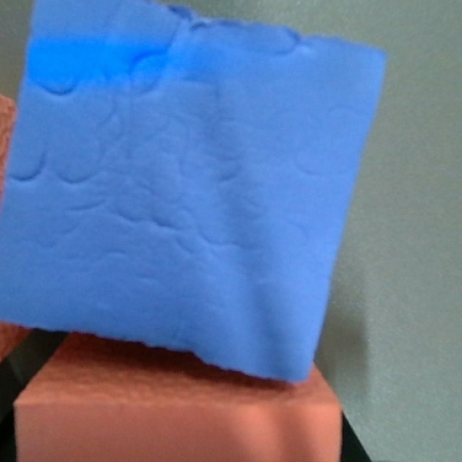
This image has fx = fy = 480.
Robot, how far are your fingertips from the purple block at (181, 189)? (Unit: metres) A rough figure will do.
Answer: 0.11 m
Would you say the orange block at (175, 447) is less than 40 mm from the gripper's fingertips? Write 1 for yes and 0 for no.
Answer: 0
